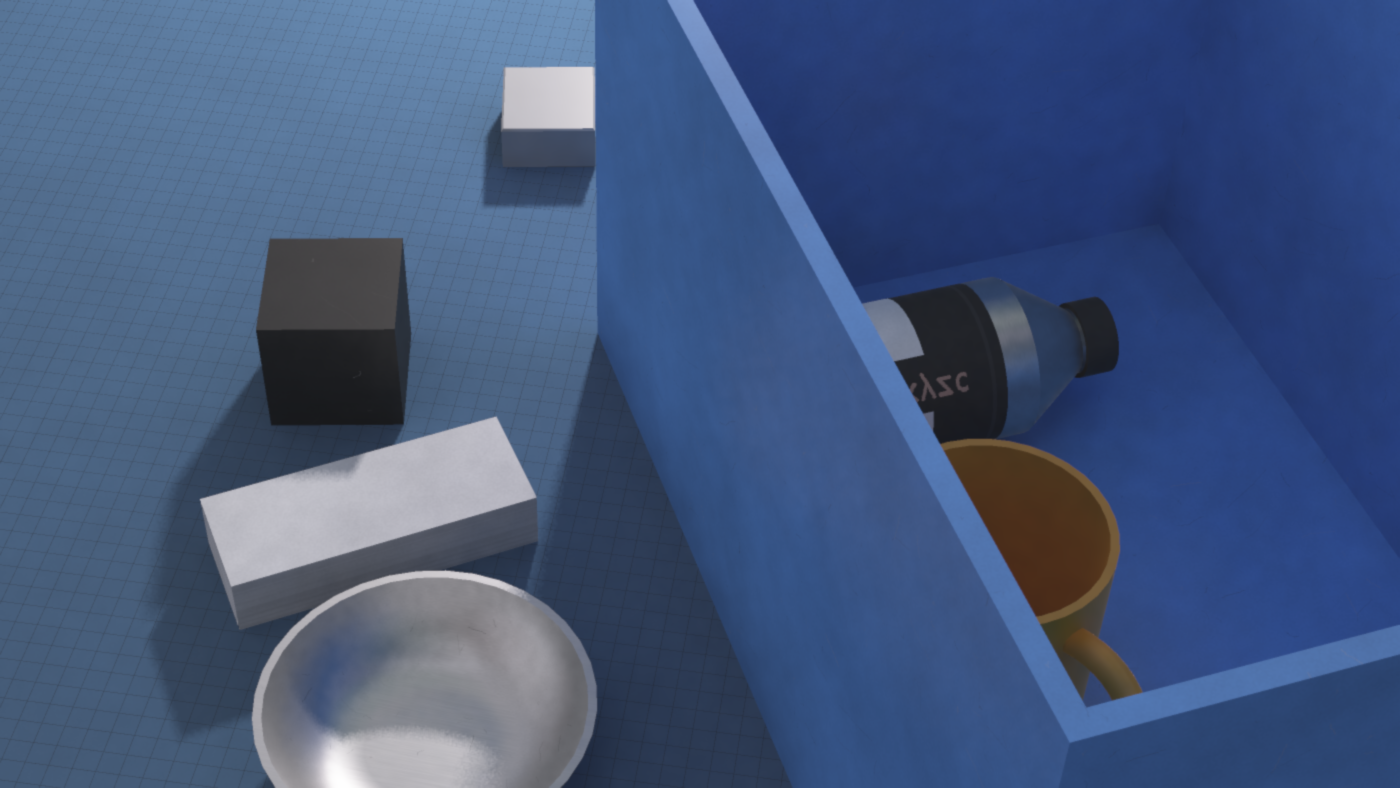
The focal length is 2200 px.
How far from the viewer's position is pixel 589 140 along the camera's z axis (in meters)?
0.97

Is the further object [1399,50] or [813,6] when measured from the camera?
[813,6]

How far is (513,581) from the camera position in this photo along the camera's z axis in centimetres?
81.1

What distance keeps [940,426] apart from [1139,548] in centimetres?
8.8

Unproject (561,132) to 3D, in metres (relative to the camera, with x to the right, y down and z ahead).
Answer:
(-0.061, -0.114, 0.964)

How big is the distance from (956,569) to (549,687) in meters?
0.25

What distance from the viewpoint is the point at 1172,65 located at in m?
0.89

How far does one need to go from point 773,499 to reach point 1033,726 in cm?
19.3

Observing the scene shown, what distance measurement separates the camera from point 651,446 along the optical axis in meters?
0.85

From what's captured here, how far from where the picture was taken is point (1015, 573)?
0.78 m

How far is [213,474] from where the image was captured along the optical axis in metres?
0.84

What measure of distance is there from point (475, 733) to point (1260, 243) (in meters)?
0.37

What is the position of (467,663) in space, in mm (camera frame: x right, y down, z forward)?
(-82, 95, 776)

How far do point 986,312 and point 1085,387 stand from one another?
0.08 metres

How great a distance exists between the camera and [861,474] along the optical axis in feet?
1.98

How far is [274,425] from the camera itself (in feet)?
2.83

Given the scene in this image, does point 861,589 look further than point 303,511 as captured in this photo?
No

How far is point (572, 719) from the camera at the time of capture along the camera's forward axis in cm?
74.6

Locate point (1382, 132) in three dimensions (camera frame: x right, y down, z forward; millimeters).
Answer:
(241, -92, 779)

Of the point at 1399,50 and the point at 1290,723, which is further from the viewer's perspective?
the point at 1399,50

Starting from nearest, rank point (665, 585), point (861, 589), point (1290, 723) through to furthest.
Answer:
point (1290, 723), point (861, 589), point (665, 585)

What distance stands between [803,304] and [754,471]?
4.06 inches

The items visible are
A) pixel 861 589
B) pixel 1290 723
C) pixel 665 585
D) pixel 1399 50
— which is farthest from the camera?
pixel 665 585
